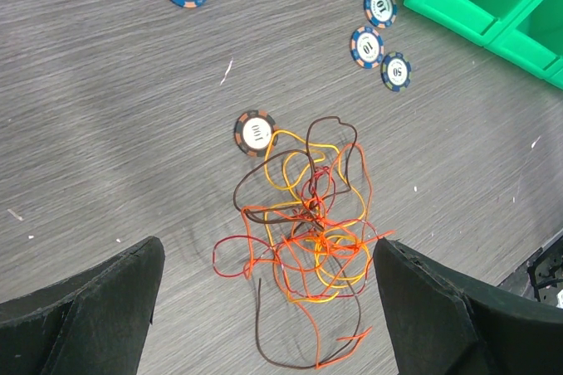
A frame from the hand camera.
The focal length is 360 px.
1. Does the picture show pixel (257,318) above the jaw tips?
No
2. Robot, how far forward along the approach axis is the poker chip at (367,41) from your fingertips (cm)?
26.6
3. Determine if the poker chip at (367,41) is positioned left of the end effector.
No
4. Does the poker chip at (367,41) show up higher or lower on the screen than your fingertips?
Higher
